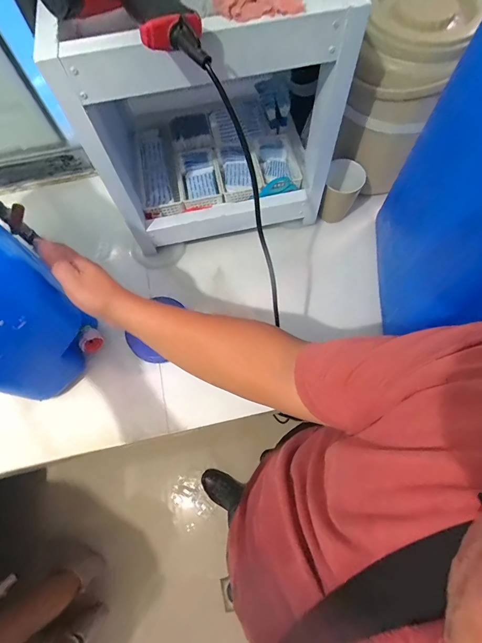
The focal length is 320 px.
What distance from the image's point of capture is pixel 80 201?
729 mm

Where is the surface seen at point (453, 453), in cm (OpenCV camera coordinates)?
(12.9, 8.0, 19.7)

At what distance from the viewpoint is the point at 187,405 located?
0.562 m

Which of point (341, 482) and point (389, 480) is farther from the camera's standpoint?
point (341, 482)

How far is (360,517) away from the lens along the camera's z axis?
0.774 feet

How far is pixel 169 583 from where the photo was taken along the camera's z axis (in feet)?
4.032

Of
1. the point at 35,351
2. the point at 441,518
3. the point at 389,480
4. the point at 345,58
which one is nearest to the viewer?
the point at 441,518

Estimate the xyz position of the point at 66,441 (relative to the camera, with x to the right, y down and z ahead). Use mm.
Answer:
(-298, 205, 552)

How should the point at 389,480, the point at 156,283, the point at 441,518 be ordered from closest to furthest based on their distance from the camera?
the point at 441,518, the point at 389,480, the point at 156,283

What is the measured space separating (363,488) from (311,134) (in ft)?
1.670

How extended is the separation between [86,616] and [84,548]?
200mm

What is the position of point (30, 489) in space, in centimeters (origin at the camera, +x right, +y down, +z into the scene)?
(-77.3, 61.5, 118.6)

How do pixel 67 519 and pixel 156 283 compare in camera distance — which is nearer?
pixel 156 283

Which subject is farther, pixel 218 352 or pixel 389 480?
pixel 218 352

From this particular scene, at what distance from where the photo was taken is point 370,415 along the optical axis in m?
0.271

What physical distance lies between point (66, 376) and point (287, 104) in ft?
2.096

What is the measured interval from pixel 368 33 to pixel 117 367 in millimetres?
698

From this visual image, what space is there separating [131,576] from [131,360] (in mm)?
1117

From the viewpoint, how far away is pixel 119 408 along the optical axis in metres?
0.568

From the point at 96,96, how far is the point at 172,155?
0.846 feet

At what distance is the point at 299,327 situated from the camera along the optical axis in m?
0.618

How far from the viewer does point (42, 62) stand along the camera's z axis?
33.4 cm

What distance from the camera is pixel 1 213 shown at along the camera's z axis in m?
0.579
